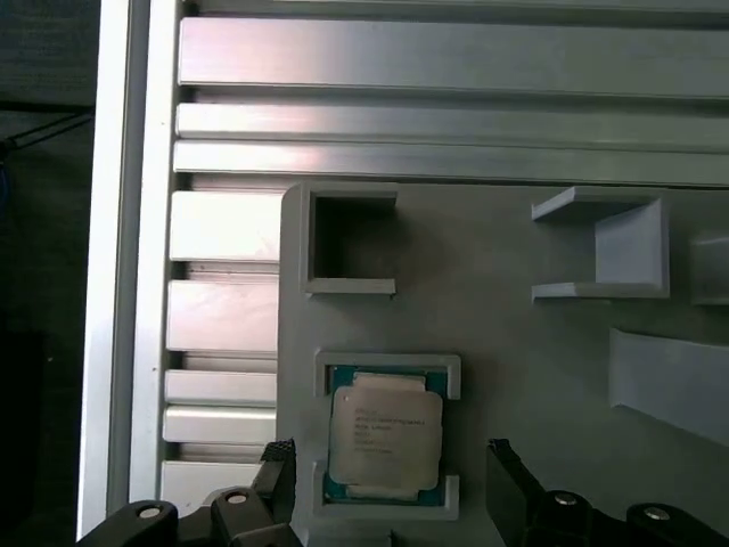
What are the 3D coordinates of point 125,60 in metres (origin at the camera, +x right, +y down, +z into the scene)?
(-0.107, -0.098, 0.203)

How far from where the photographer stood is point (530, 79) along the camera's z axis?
7.92 inches

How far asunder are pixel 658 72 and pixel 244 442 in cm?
24.8

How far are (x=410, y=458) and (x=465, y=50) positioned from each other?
0.177m

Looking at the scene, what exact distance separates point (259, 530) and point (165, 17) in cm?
21.5

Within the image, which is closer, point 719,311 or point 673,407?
point 673,407

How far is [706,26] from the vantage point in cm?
20.5

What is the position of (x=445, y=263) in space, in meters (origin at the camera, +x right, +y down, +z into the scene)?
(0.036, -0.006, 0.192)

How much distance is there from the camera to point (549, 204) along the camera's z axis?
0.177m

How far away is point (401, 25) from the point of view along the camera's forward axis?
20.3 centimetres

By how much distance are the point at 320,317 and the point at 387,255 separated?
39mm

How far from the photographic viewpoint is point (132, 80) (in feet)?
0.670

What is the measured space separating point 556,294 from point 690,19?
0.494 ft

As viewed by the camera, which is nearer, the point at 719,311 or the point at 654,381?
the point at 654,381

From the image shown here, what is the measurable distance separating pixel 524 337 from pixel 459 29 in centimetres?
14.0

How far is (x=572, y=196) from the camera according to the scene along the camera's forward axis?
6.20 inches

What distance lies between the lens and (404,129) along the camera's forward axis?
202 millimetres

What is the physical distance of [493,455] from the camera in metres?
0.131

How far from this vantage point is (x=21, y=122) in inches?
38.99

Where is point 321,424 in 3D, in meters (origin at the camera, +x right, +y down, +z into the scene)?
(-0.017, 0.062, 0.190)

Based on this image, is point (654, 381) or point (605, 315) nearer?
point (654, 381)
